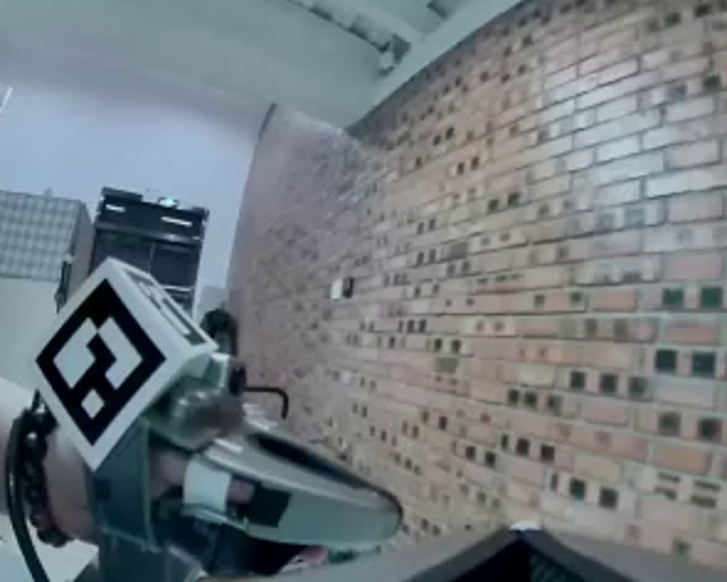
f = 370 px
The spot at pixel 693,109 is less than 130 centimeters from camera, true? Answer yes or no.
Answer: yes
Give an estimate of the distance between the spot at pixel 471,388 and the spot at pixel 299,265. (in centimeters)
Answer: 200.5 centimeters
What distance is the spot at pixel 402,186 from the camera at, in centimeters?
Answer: 162.8 centimeters
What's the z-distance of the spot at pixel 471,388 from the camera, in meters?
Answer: 0.992 meters
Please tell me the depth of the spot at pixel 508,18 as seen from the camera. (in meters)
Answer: 1.247 meters
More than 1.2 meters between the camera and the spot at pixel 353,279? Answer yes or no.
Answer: yes
